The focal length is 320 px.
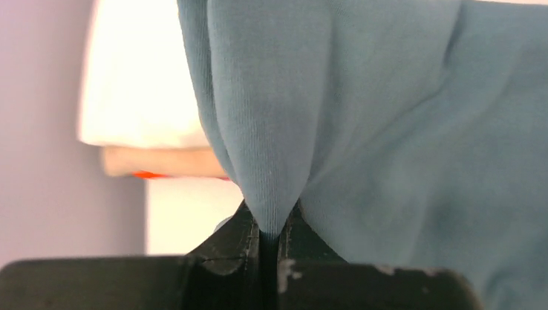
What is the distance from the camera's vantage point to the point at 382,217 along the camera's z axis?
0.663 ft

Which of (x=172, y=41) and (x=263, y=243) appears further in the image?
(x=172, y=41)

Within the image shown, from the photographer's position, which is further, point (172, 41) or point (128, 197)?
point (128, 197)

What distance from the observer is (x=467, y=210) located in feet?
0.687

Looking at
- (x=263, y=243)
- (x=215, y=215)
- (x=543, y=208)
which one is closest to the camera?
(x=263, y=243)

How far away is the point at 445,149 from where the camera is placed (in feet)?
0.691

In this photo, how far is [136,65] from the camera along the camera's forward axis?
0.361 metres

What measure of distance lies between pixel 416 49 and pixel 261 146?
0.156 m

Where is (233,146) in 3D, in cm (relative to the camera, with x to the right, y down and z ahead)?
(-1.2, -0.3, 9.4)

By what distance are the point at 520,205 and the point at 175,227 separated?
37.3cm

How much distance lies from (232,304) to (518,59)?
24.1 cm

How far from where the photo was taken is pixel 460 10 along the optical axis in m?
0.217

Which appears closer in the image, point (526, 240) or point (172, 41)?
point (526, 240)

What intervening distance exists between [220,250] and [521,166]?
21.3 centimetres

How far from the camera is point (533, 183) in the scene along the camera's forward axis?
7.79 inches

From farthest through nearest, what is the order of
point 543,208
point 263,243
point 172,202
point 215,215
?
point 172,202 > point 215,215 > point 543,208 > point 263,243

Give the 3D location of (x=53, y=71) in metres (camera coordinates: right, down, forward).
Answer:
(-0.276, -0.104, 0.412)

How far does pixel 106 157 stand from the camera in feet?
1.342

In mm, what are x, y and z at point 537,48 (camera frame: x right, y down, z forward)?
(169, -68, 198)

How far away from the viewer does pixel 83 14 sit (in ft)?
1.419

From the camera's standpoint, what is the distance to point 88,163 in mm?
434

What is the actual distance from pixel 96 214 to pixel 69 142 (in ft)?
0.327

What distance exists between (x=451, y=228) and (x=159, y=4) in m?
0.353
